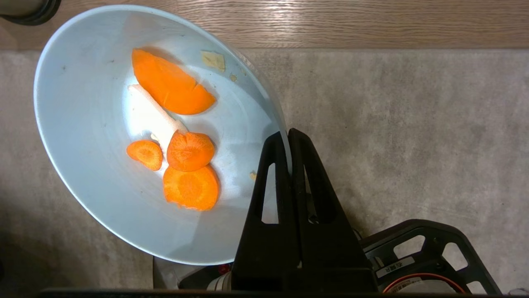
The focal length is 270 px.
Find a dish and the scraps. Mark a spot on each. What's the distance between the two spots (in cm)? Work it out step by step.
Dish: pixel (103, 104), depth ~ 13.9 cm
Scraps: pixel (182, 145), depth ~ 14.0 cm
Offset across the image ~ 4.6 cm
Depth offset = 14.0 - 13.9 = 0.1 cm
Straight-line distance = sqrt(offset across the image**2 + depth offset**2) = sqrt(4.6**2 + 0.1**2) = 4.6 cm
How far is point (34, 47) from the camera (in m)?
0.758
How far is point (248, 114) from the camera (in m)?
0.138
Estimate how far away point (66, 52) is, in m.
0.114
